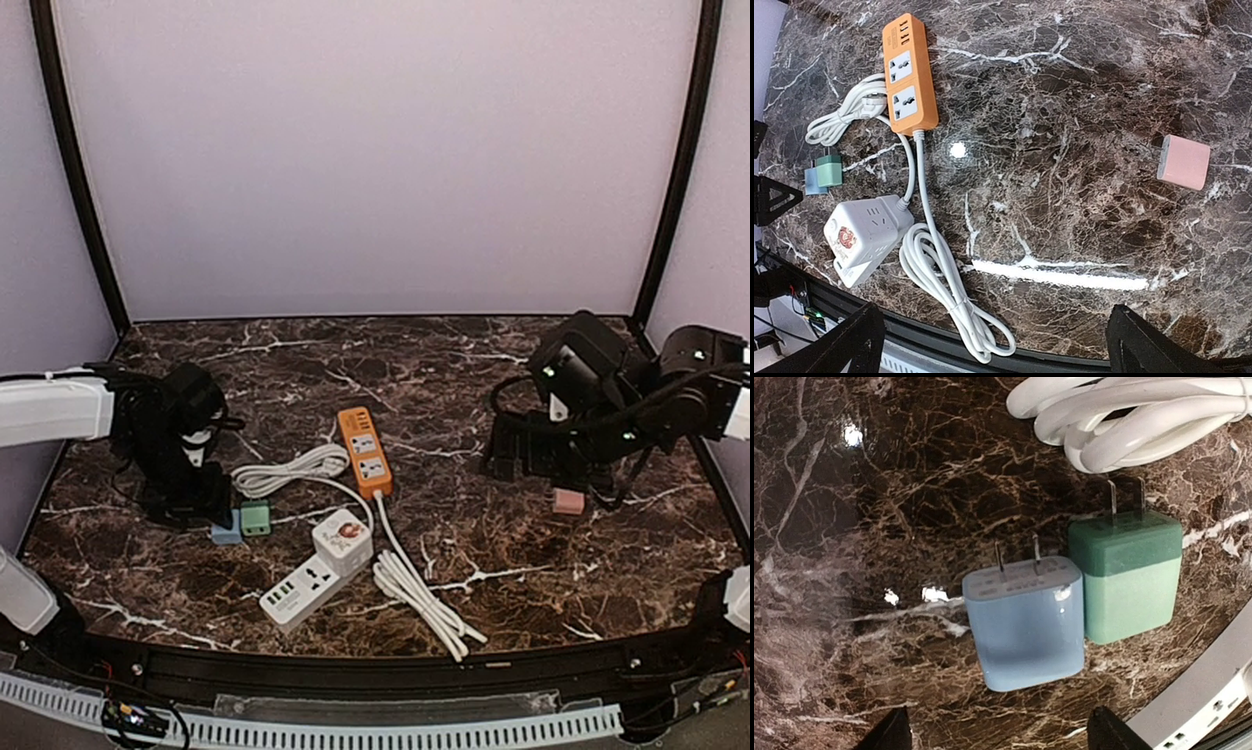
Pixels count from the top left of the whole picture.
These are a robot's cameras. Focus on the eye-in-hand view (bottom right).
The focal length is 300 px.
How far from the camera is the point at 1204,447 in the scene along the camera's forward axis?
4.41 inches

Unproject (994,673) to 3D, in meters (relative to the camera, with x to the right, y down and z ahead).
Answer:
(-0.003, 0.041, 0.107)

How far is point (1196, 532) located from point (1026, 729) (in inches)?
5.72

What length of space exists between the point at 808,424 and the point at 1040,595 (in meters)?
0.10

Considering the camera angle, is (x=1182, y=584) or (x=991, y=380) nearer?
(x=991, y=380)

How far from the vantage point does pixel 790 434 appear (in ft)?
0.28

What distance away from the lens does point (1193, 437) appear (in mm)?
89

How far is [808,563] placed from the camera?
0.11m

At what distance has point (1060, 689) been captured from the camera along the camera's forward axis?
15.1 cm

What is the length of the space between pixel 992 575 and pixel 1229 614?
0.528 ft

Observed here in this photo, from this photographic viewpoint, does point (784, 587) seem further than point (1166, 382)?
Yes

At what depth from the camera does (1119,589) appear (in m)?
0.10

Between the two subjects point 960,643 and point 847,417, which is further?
point 960,643

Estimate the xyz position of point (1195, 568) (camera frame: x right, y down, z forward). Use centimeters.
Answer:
(10.1, 0.3, 13.6)

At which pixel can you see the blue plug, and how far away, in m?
(1026,622), 0.098 m

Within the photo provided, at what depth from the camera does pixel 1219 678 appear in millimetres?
144

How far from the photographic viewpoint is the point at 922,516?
4.22 inches

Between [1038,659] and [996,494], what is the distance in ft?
0.20

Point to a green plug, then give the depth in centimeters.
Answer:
(1127, 578), 9.9 centimeters
